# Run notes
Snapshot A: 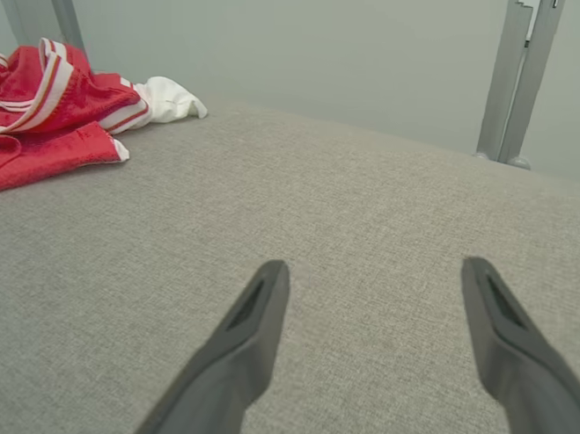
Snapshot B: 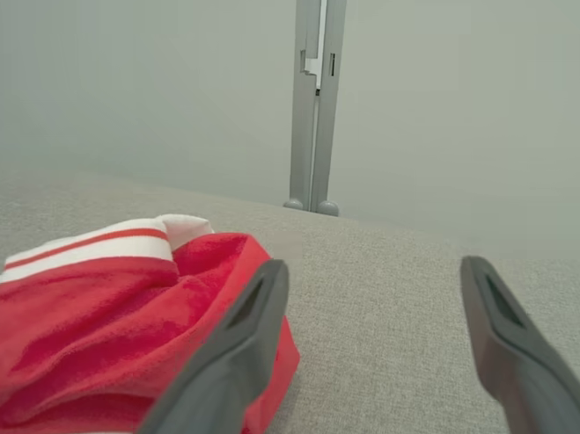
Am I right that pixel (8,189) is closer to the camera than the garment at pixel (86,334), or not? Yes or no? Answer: No
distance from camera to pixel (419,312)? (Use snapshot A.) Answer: The camera is 9.0 inches from pixel (419,312).
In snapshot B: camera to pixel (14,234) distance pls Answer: Approximately 15.8 inches.
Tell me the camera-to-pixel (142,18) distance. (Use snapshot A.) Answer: Roughly 39.3 inches from the viewpoint.
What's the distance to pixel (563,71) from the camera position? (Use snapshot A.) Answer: Roughly 23.3 inches.
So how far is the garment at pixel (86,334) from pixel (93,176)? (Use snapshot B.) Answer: About 17.1 inches.
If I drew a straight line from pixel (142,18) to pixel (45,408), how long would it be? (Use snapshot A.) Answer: Roughly 37.9 inches.
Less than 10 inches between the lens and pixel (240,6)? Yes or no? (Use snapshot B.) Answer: No
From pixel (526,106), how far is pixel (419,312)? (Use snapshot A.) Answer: The distance is about 22.0 inches.
